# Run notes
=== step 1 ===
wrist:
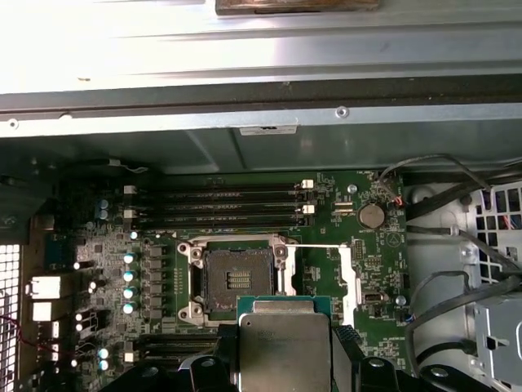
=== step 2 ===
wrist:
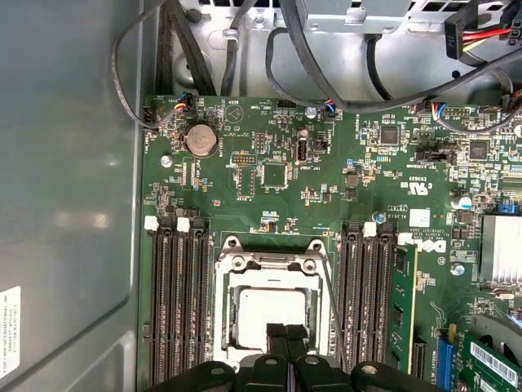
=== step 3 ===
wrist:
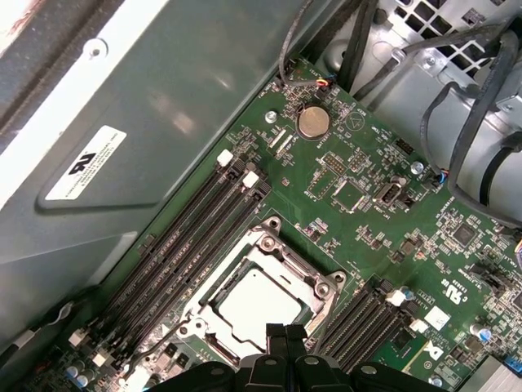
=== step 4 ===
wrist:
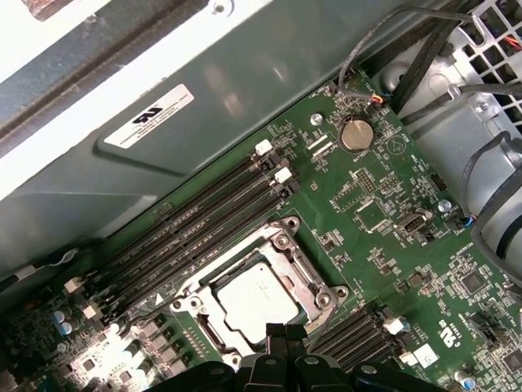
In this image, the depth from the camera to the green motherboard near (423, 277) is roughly 21 centimetres.
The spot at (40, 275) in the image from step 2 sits 13 centimetres from the camera.
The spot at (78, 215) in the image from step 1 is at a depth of 28 centimetres.
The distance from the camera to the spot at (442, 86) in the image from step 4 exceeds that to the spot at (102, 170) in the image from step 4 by 11 centimetres.
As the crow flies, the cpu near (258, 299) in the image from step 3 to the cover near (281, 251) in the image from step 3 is 3 centimetres.
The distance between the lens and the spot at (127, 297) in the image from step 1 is 27 centimetres.
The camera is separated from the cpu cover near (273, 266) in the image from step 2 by 21 centimetres.
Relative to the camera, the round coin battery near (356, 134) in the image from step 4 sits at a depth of 20 centimetres.
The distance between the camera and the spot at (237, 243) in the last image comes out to 21 centimetres.
